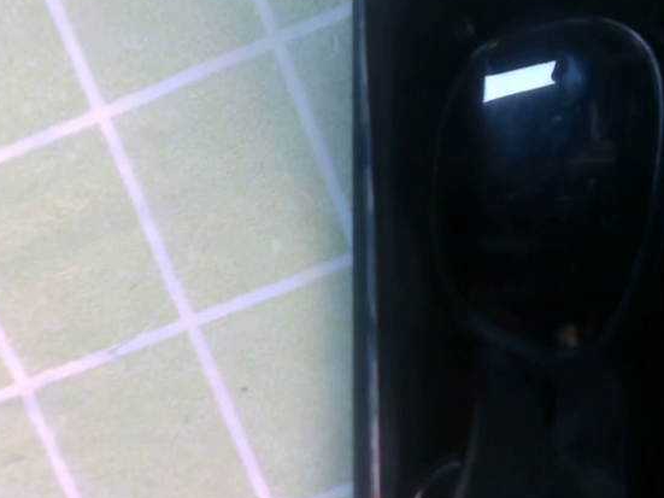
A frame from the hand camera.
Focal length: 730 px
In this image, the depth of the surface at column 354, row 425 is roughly 16.0 centimeters.
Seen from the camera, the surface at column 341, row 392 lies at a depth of 15.9 centimeters.
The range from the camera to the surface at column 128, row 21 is 15.3 centimeters.
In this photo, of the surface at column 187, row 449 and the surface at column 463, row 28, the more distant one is the surface at column 187, row 449.
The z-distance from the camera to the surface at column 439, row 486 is 15.2 centimeters.
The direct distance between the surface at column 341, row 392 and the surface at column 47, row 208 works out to 7.5 centimeters.
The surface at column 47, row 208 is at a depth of 15.7 centimeters.
